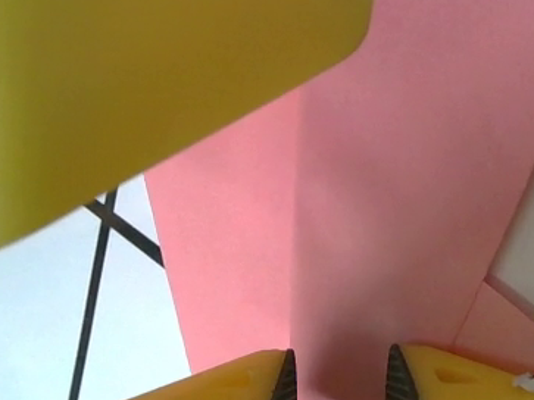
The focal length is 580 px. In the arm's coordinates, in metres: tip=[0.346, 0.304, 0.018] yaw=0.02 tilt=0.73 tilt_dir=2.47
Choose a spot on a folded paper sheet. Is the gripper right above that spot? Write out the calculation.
Folded paper sheet: pixel (450, 97)
Where the gripper would land: (369, 363)
Offset right in the picture ≈ 0.016 m
Offset up in the picture ≈ 0.044 m
Picture right, in the arm's axes = (cos(yaw), sin(yaw)) = (cos(0.02), sin(0.02)) = (1.000, 0.020)
Picture up, in the arm's axes = (-sin(yaw), cos(yaw)) = (-0.020, 1.000)
Move = offset right × picture right + offset up × picture up = 0.016 × (1.000, 0.020) + 0.044 × (-0.020, 1.000) = (0.015, 0.044) m
Target = tip + move = (0.346, 0.304) + (0.015, 0.044) = (0.361, 0.348) m
Length of the move = √(0.015² + 0.044²) = 0.046 m
Lined up (within 0.02 m)? 0.046 ≥ 0.02, so no
